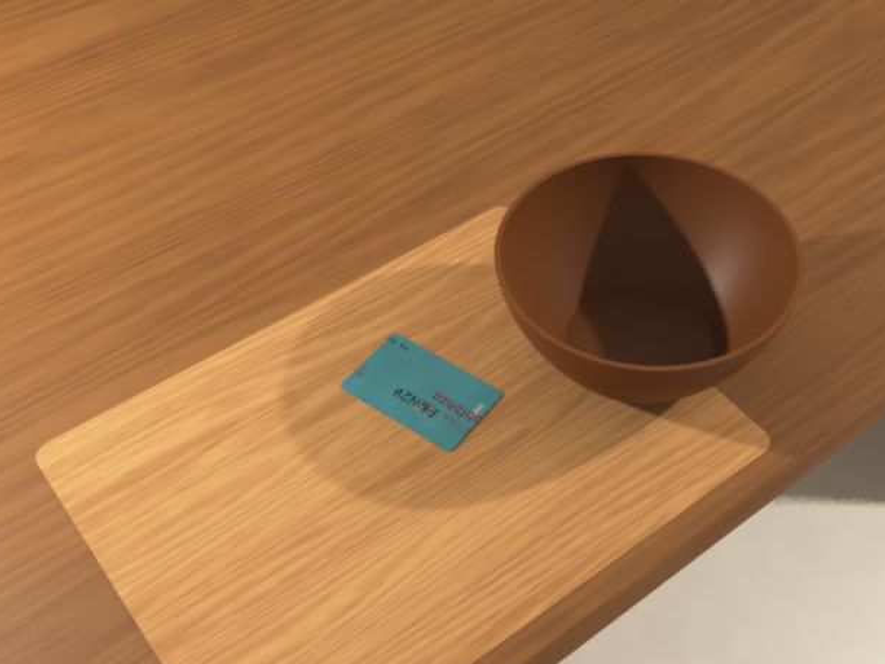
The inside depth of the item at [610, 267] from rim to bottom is 0.078 m.
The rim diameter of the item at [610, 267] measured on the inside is 0.171 m.
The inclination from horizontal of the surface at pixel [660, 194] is 68 deg.
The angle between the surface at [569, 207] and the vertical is 22 deg.
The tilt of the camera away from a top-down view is 42 deg.
